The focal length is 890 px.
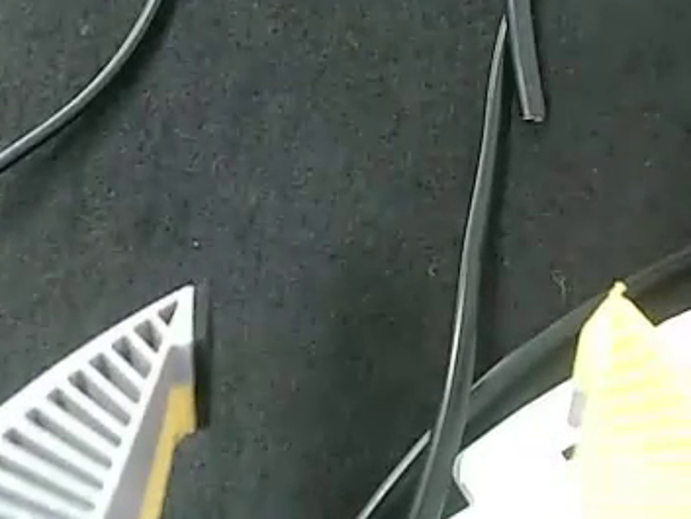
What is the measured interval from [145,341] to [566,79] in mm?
106

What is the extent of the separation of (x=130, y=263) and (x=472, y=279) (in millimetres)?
65

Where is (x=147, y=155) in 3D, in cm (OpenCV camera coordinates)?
(-3.9, -2.1, 17.4)

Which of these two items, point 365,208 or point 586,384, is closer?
point 586,384

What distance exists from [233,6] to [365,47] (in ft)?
0.095

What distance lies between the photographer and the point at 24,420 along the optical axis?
0.324 feet

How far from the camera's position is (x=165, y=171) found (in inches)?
6.84

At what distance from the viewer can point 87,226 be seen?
0.171 m

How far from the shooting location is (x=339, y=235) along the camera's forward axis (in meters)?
0.173

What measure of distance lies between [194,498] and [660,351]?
0.274 ft

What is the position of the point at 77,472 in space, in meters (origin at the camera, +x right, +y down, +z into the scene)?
(-0.028, 0.022, 0.094)

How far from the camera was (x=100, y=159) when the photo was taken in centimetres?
17.4

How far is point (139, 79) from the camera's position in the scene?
0.583 feet

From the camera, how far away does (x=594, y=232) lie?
17.5 centimetres

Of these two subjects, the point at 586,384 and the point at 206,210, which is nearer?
the point at 586,384

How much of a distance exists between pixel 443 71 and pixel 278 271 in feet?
0.173

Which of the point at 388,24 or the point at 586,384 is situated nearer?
the point at 586,384

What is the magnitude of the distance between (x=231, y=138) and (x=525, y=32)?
63 millimetres

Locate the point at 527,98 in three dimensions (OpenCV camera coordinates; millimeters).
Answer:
(36, -32, 178)

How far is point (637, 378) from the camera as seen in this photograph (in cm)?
11.9

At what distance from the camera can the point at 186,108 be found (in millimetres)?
177
